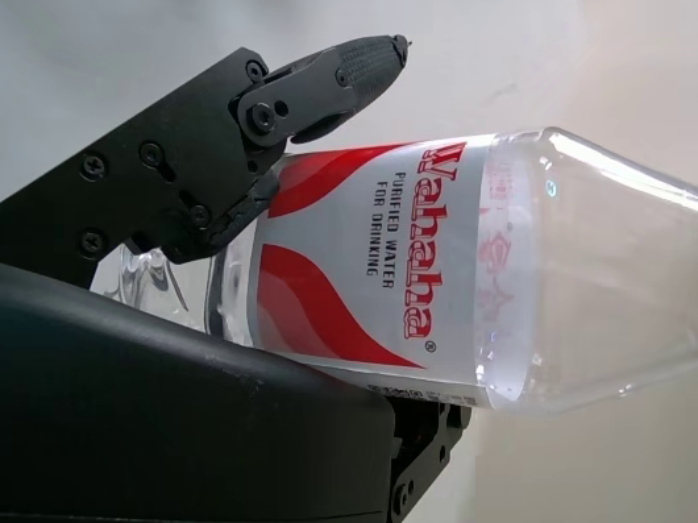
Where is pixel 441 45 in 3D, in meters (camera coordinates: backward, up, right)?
(-0.438, 0.183, 0.079)

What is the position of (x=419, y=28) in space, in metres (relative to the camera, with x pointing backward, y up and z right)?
(-0.409, 0.184, 0.056)

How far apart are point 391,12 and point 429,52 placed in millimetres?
61

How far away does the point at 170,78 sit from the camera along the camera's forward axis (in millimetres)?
238

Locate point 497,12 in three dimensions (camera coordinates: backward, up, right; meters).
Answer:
(-0.523, 0.253, 0.151)

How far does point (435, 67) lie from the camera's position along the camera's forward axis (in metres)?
0.432

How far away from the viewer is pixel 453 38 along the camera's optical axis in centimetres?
45.4

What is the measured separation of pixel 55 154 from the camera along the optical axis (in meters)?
0.203

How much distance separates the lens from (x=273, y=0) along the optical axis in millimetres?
281

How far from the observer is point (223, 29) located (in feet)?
0.841

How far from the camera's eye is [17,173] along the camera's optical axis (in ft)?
0.630

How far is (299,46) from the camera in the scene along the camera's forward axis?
30.2 centimetres

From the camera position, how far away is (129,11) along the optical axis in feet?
0.717
